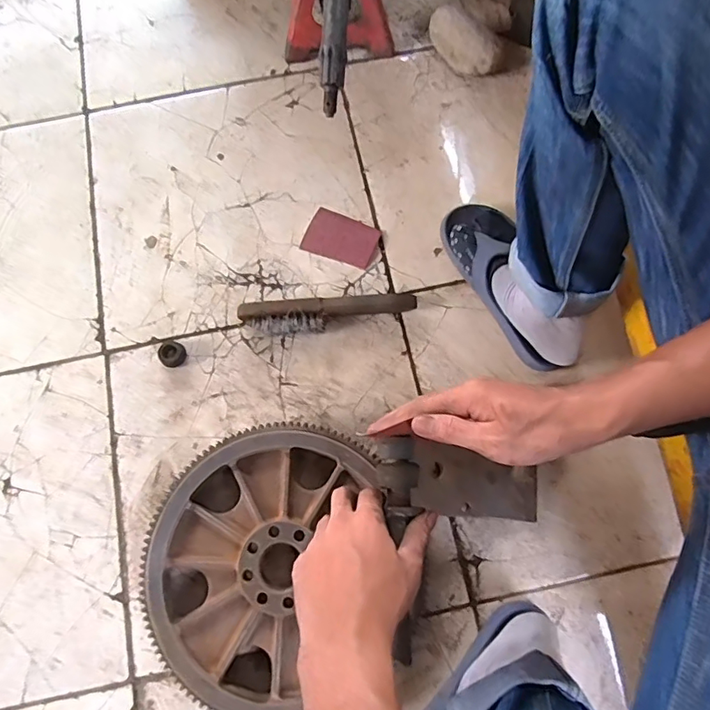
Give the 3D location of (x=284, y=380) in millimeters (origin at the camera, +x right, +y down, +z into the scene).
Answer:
(-94, 35, 673)

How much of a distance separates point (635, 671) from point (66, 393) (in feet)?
2.492

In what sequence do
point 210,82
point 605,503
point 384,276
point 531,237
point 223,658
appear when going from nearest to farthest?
1. point 531,237
2. point 223,658
3. point 605,503
4. point 384,276
5. point 210,82

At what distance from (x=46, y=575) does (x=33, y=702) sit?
134mm

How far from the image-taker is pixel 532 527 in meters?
0.613

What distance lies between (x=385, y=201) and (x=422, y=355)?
0.237 meters

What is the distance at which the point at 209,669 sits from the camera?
0.545 m

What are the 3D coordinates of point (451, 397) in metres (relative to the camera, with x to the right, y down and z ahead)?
(0.071, 0.031, 0.368)

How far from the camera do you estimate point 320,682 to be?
268 millimetres

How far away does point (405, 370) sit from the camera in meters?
0.675

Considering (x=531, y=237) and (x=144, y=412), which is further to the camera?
(x=144, y=412)

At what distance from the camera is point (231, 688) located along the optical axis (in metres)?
0.537

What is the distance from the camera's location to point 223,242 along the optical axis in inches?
28.45

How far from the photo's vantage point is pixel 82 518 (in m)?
0.628

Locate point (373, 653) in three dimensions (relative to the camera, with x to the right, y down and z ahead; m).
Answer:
(0.010, 0.166, 0.279)

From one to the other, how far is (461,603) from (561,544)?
0.139m

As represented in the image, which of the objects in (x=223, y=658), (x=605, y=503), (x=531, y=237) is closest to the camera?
(x=531, y=237)

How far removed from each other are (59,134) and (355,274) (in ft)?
1.655

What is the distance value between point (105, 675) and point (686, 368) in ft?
2.199

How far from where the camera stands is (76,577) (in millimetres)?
611

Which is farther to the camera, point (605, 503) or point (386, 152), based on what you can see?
point (386, 152)

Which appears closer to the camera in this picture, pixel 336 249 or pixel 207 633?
pixel 207 633

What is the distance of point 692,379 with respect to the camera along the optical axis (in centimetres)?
32.0
